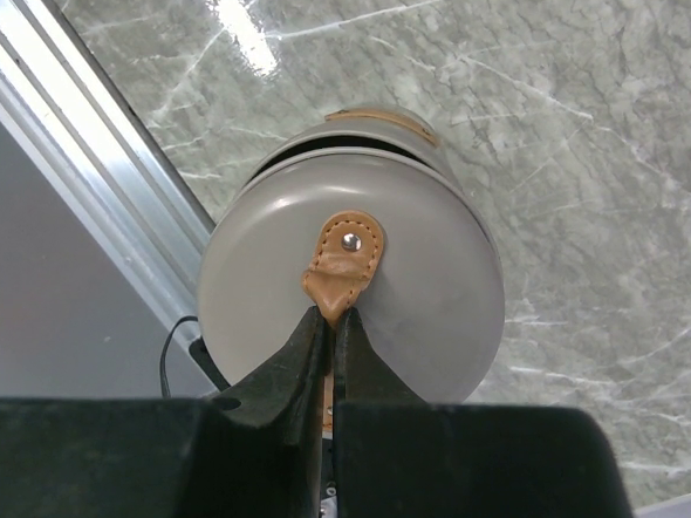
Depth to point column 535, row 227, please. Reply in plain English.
32.5 centimeters, roughly.
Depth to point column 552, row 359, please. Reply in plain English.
36.3 centimeters, roughly.
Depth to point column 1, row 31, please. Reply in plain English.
32.2 centimeters, roughly.
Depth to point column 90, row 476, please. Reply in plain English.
3.1 centimeters, roughly.
